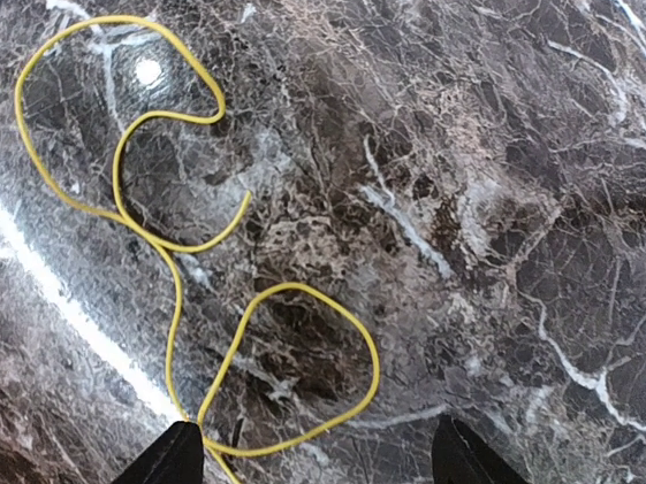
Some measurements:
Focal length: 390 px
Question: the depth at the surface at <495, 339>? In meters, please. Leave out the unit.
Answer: 0.148

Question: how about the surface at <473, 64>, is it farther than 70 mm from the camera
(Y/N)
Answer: Y

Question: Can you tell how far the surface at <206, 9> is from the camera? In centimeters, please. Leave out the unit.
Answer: 13.4

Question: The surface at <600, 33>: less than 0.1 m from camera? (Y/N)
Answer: N

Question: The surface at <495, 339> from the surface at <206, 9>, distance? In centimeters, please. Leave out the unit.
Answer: 17.7

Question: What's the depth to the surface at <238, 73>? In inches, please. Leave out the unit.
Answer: 5.4

